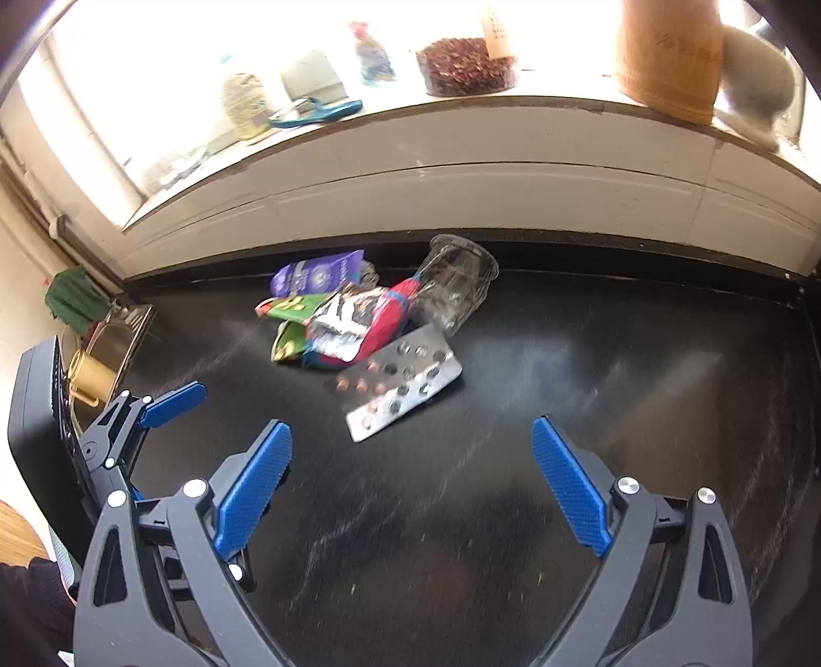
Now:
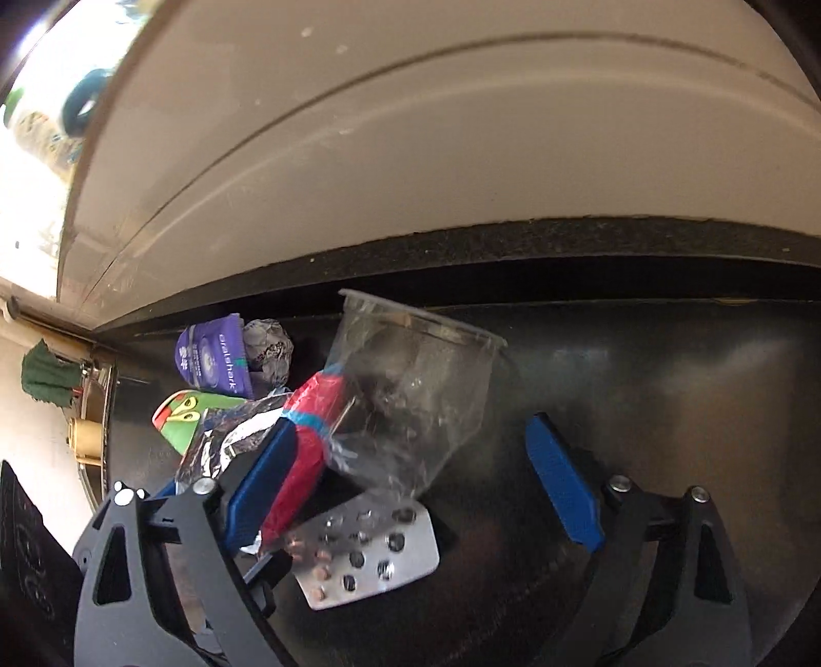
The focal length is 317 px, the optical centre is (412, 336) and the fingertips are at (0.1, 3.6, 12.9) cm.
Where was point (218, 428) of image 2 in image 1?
[345, 293]
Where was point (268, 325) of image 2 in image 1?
[367, 263]
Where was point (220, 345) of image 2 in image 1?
[341, 265]
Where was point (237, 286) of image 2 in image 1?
[351, 239]
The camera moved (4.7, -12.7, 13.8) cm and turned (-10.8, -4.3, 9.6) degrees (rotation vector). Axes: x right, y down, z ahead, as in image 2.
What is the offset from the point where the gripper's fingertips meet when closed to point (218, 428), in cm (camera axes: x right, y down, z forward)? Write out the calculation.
In image 1: (345, 293)
Lens distortion: too large to triangulate
Estimated depth: about 13.1 cm
Right of the camera: about -9.6 cm
Down from the camera: about 4.6 cm
Offset = (right, down, depth) - fingertips = (-9.6, 4.6, 13.1) - (0.1, 3.6, 12.9) = (-9.7, 1.0, 0.2) cm
Between the fingers? no
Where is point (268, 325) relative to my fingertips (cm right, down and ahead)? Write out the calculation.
In image 1: (367, 263)
Lens distortion: small
With the camera's turn undone = (367, 263) rotated by (10.8, 4.3, -9.6) degrees = (372, 205)
Shift in y = 205 - 325 = -120 px
Pixels from centre = 205 - 336 = -131 px
Depth = (focal length * move down - pixels from centre * move ahead) / shift = (317 * (-12.7) - (-131) * 13.8) / (-120) = (-4025.9 - (-1807.8)) / (-120) = -2218.1 / (-120) = 18.5 cm
Right of the camera: about -9.1 cm
Down from the camera: about -0.7 cm
Offset = (right, down, depth) - fingertips = (-9.1, -0.7, 18.5) - (0.1, 3.6, 12.9) = (-9.2, -4.3, 5.6) cm
Between the fingers? no
